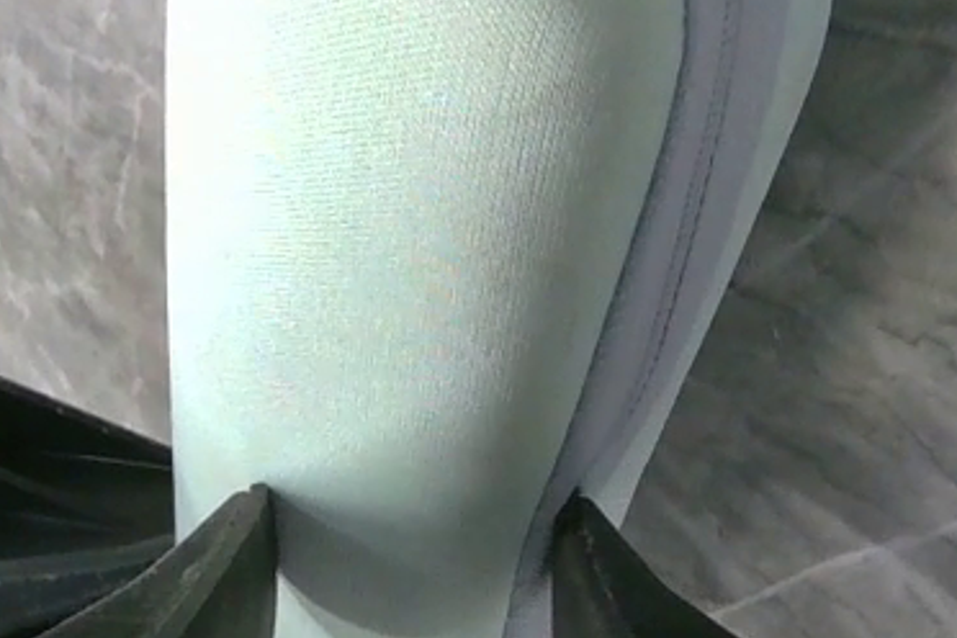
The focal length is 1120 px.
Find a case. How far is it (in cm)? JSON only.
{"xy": [430, 150], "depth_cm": 11.0}
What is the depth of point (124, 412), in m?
0.343
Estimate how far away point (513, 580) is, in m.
0.138
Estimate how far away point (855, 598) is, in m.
0.153
